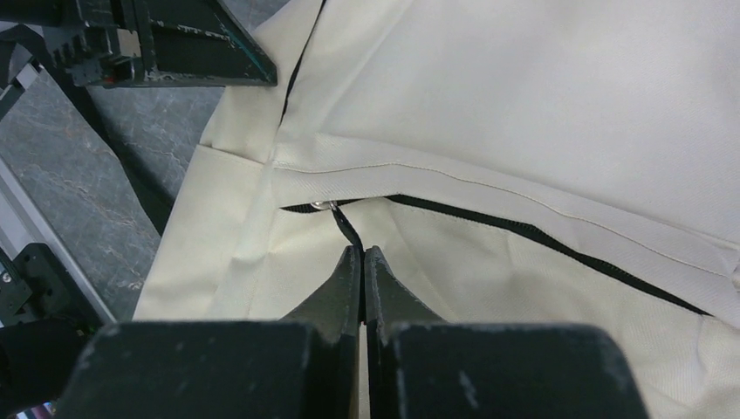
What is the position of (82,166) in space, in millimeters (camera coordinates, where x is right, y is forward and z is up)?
(-255, 334, 40)

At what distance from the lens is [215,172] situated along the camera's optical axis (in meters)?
0.235

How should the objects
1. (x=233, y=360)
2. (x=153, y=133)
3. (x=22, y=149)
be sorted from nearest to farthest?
(x=233, y=360) → (x=153, y=133) → (x=22, y=149)

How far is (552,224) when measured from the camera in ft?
0.606

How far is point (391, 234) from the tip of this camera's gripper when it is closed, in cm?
6.1

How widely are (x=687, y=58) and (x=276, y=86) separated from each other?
0.718ft

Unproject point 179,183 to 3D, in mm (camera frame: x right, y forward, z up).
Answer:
(-155, 309, 22)

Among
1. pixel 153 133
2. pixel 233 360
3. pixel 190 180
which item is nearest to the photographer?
pixel 233 360

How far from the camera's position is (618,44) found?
0.627ft

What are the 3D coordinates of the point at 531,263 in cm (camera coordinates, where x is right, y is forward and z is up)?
(8.1, 18.7, -2.6)

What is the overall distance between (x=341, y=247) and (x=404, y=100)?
9.0cm

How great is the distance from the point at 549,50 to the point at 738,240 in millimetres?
125

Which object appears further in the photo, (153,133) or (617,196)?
(153,133)

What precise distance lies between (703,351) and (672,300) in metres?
0.023

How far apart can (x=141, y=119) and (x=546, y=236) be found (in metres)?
0.330

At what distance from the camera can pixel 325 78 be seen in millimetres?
230

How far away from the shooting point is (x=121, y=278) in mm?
315

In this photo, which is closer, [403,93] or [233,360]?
[233,360]

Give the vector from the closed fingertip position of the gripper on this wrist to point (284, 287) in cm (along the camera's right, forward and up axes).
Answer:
(-4.5, 6.1, -2.6)

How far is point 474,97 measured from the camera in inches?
8.12

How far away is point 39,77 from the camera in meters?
0.354

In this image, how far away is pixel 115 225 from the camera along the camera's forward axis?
32.1cm

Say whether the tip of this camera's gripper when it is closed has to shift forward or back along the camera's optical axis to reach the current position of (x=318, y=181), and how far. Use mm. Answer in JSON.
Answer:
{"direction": "forward", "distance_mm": 56}

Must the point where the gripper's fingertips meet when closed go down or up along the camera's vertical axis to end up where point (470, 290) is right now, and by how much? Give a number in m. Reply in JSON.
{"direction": "down", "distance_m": 0.024}

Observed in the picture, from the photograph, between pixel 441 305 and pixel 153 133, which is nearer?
pixel 441 305

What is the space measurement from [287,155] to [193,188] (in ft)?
0.222

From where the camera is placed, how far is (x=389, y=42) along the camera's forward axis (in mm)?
222
